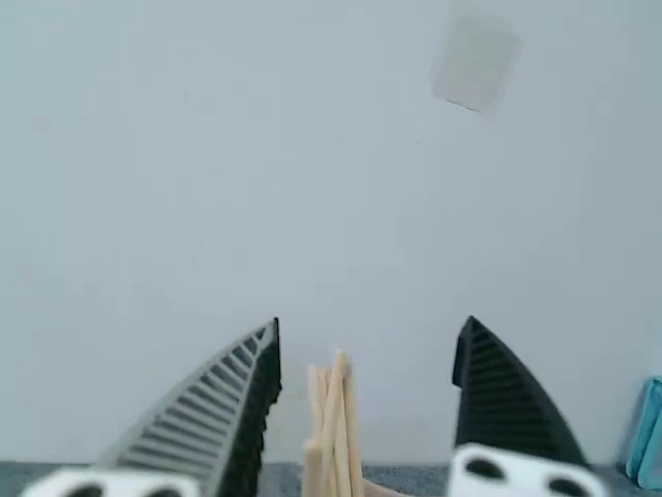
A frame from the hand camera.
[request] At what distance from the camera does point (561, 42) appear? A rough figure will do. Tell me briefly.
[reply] The range from the camera to point (561, 42) is 0.35m.
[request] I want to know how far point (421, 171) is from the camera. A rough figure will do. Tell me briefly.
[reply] Measured from the camera, point (421, 171) is 0.38m away.
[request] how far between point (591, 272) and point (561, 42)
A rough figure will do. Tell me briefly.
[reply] Point (591, 272) and point (561, 42) sit about 0.21m from each other.
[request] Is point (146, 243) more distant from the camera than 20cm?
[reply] Yes
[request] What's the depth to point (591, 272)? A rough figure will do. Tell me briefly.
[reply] From where the picture was taken, point (591, 272) is about 0.44m away.
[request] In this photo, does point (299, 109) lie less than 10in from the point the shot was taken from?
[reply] No
